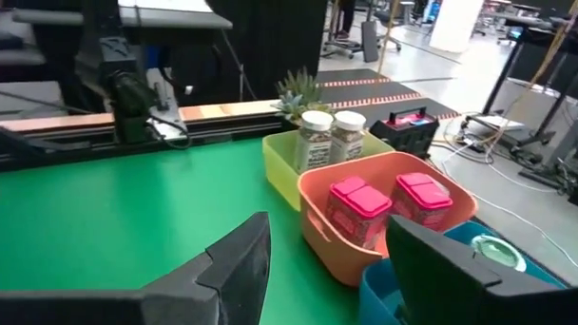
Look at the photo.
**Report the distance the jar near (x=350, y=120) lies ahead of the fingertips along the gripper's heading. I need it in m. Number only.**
0.385

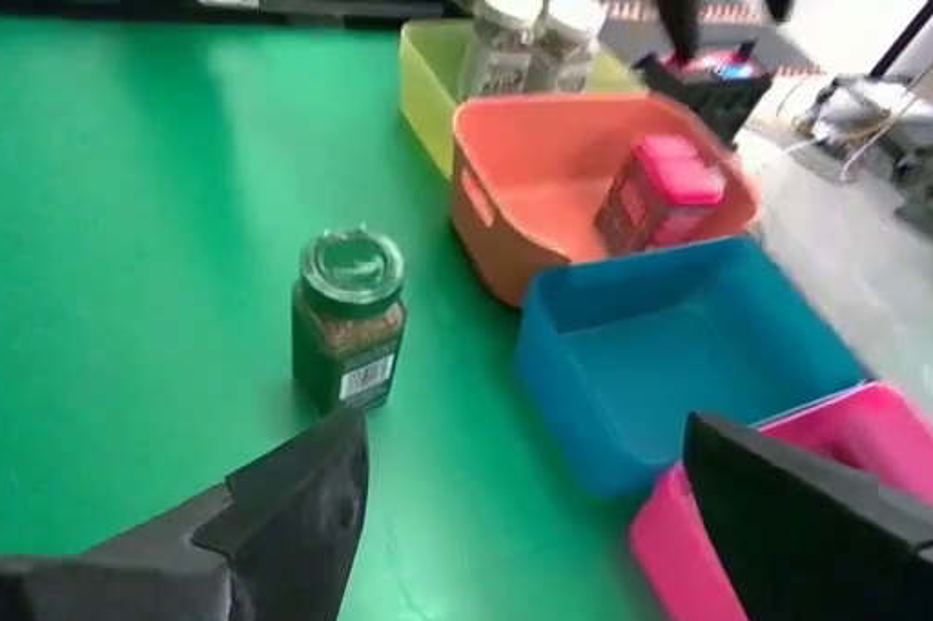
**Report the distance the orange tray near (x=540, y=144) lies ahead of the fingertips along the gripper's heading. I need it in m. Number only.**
0.380

